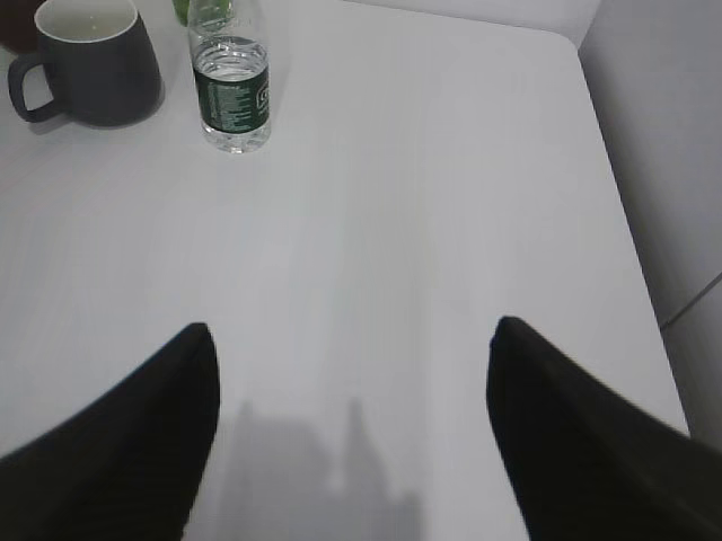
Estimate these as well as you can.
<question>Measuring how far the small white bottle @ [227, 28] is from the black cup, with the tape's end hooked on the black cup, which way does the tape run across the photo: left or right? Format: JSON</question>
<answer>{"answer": "right"}</answer>
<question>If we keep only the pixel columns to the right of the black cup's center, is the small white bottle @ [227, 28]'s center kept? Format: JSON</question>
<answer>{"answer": "yes"}</answer>
